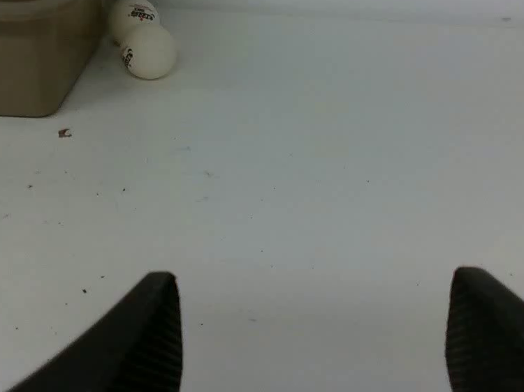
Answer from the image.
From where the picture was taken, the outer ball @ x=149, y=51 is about 18 in away.
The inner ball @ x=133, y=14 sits 19 in from the camera.
